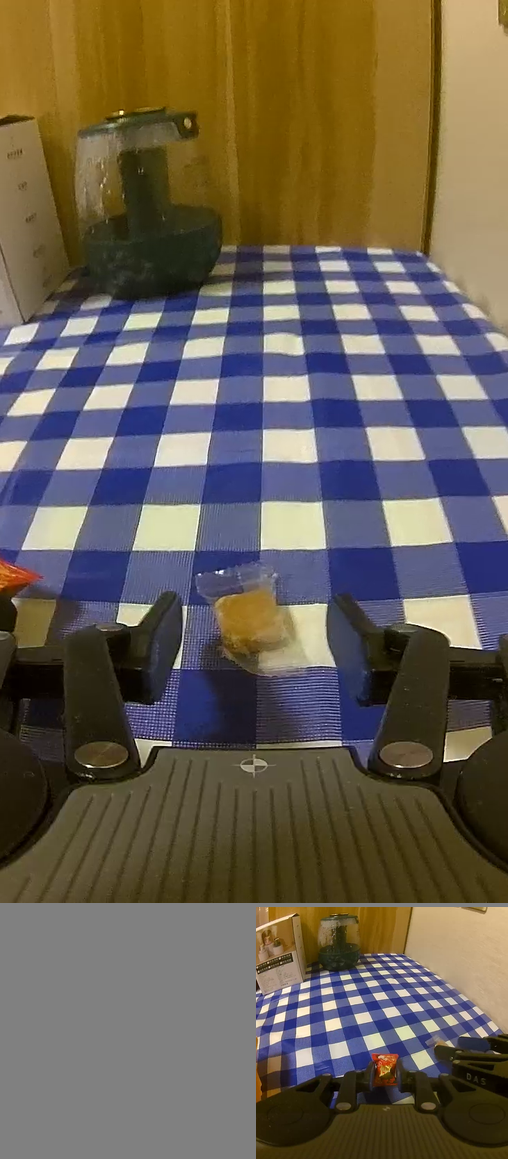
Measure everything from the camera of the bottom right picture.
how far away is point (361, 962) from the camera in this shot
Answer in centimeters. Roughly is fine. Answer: 42 centimeters.
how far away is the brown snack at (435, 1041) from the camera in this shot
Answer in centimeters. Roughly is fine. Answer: 22 centimeters.
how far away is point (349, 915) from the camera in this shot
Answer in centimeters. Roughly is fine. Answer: 27 centimeters.
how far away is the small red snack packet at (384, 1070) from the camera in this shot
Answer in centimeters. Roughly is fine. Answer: 15 centimeters.
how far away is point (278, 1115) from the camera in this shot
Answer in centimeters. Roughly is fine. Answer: 4 centimeters.
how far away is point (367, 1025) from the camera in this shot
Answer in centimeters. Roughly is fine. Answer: 24 centimeters.
